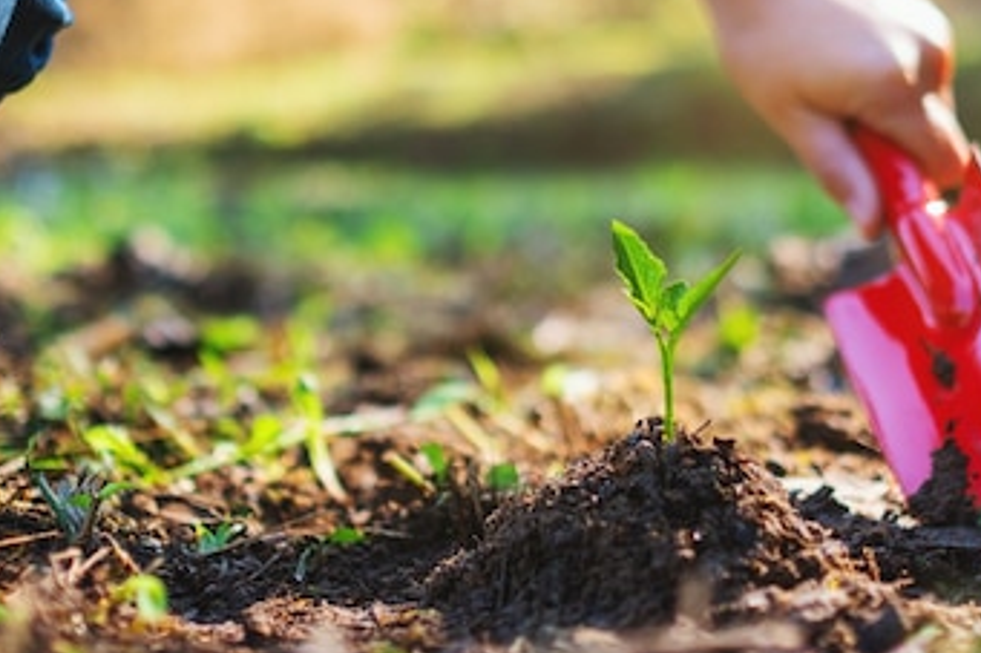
Q: How wide does the small green sprout measure? A rough figure will do. Tell me briefly.
A: 37 millimetres
Q: Looking at this picture, how long is the dirt mound? A rough figure will do. Tell me briefly.
A: Around 122 millimetres long.
Q: What would a ruler say the small green sprout is, lengthwise? A rough figure will do. Tell me briefly.
A: My estimate is 69 millimetres.
